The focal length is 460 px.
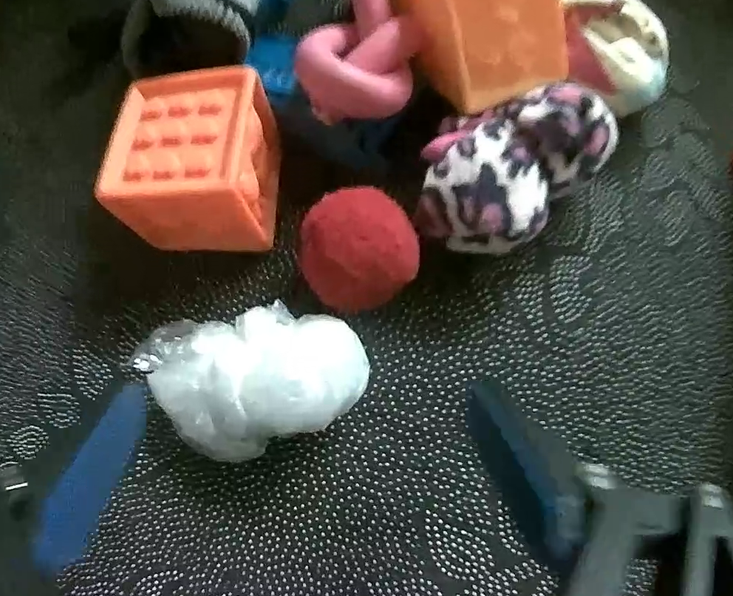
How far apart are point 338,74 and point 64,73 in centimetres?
21.1

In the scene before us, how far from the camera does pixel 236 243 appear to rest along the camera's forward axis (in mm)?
170

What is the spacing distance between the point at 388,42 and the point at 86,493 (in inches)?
6.56

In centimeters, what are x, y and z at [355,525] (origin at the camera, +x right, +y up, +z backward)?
(-0.2, -8.1, -14.8)

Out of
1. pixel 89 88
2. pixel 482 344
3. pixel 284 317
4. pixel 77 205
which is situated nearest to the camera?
pixel 284 317

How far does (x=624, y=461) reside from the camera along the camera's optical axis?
146 mm

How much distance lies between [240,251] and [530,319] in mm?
116

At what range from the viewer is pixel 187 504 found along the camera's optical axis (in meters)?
0.151

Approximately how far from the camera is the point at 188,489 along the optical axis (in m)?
0.153

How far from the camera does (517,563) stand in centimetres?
14.0

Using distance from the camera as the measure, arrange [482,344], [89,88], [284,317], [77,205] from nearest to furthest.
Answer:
[284,317]
[482,344]
[77,205]
[89,88]

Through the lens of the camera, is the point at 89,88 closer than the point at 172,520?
No

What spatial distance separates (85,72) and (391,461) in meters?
0.275

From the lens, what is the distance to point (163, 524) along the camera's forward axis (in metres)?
0.149

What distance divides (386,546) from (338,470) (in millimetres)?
34

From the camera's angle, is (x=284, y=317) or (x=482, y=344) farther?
(x=482, y=344)

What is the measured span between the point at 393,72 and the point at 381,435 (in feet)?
0.430

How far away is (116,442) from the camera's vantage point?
0.087 metres

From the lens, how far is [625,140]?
181mm

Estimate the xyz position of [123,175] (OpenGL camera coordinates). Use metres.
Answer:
(-0.083, 0.042, -0.136)

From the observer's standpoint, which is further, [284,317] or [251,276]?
[251,276]

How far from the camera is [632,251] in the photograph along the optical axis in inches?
6.60

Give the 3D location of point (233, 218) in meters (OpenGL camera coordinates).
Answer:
(-0.045, 0.027, -0.147)
